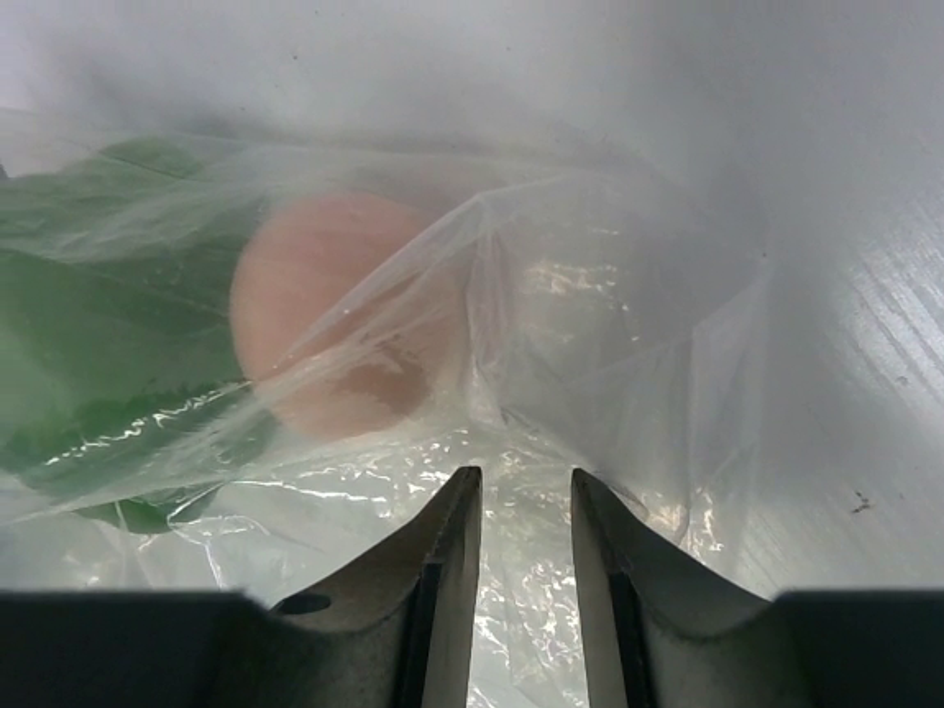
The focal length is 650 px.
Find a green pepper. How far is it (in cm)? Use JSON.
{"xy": [122, 245], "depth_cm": 15.3}
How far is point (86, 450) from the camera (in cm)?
14.6
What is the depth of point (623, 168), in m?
0.131
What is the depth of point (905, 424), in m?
0.128
